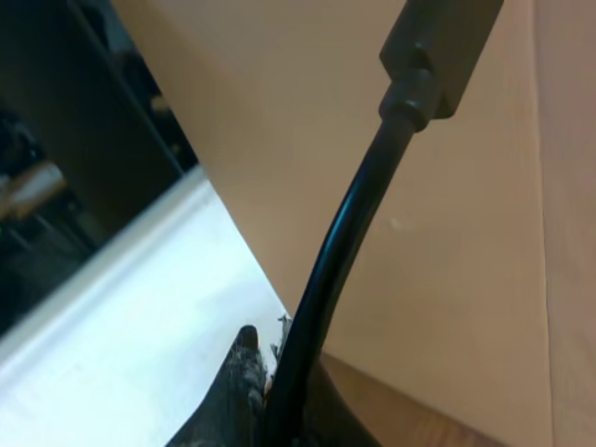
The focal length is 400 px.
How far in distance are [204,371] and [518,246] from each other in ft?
1.608

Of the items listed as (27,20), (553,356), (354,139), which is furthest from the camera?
(27,20)

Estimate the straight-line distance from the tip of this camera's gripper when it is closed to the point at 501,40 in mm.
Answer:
224

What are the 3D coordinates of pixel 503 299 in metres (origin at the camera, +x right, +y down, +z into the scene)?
(0.178, 0.066, 0.366)

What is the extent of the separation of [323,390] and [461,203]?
0.287 metres

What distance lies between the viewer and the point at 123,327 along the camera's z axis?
51.7 cm

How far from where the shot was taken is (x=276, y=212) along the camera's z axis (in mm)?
512

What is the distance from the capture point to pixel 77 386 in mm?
484

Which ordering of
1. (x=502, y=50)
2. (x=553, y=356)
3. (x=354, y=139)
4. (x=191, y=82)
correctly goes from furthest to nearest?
1. (x=191, y=82)
2. (x=553, y=356)
3. (x=354, y=139)
4. (x=502, y=50)

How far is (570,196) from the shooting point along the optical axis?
26.6cm

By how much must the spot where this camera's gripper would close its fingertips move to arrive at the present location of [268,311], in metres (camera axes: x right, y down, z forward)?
(-0.044, 0.119, 0.614)

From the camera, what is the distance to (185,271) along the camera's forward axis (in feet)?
1.884

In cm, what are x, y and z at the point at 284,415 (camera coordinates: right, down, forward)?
(-0.2, 2.9, 6.1)

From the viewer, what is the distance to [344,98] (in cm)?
31.8

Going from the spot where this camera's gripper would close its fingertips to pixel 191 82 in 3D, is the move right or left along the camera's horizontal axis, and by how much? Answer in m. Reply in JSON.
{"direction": "left", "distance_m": 0.107}

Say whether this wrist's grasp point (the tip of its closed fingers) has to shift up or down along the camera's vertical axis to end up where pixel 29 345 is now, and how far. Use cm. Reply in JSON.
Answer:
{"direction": "down", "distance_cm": 11.0}

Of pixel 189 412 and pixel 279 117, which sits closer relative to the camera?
pixel 279 117

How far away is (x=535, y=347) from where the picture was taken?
1.257ft

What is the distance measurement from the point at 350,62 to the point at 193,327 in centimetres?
45.4

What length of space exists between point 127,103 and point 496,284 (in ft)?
1.650

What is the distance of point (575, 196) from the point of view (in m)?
0.265

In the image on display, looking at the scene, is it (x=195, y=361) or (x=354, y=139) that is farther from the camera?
(x=195, y=361)

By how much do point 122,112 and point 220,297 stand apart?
311 millimetres

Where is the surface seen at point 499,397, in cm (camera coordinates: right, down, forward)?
(23.0, 20.0, 48.2)

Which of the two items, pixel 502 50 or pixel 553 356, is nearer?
pixel 502 50

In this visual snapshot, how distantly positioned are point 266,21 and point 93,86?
32.7 cm

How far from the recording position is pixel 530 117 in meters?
0.247
